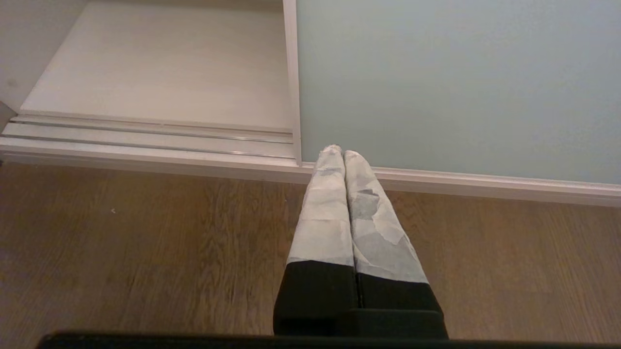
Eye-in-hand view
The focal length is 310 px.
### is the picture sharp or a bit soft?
it's a bit soft and grainy, with fairly dim indoor light.

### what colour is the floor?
the floor is brown.

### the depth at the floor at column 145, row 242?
Maybe 710 millimetres.

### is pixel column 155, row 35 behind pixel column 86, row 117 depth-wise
Yes

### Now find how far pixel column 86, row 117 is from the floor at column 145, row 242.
About 353 millimetres, straight-line.

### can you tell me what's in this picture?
a closed gripper with whitish tape on its fingertips points over a brown wood floor toward a partly open sliding-door cabinet with a pale blue-green panel and an empty white interior.

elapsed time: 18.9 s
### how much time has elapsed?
18.9 s

